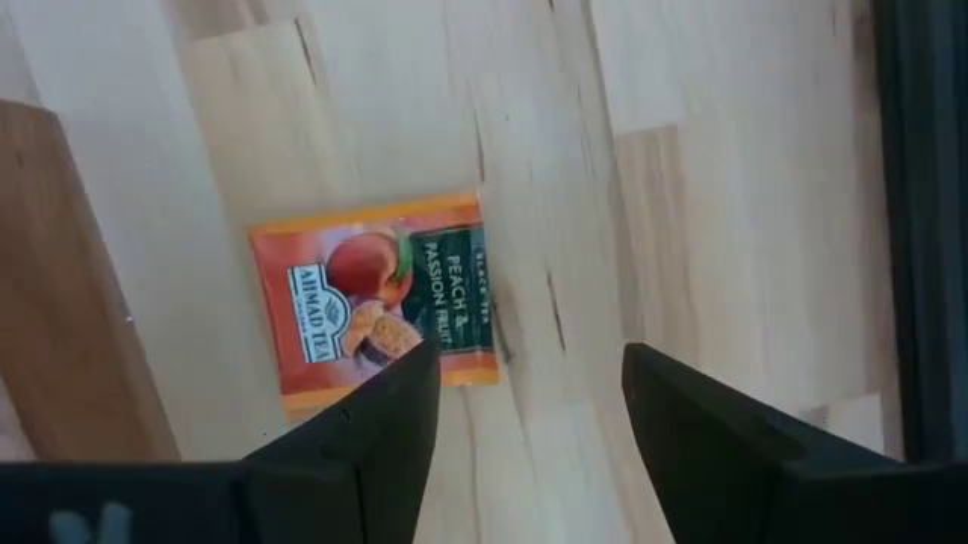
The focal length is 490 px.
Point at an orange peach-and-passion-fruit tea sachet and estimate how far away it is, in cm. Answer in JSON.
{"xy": [374, 271], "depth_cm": 16.1}
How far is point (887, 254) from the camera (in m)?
0.175
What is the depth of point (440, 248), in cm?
16.1
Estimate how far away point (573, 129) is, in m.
0.161
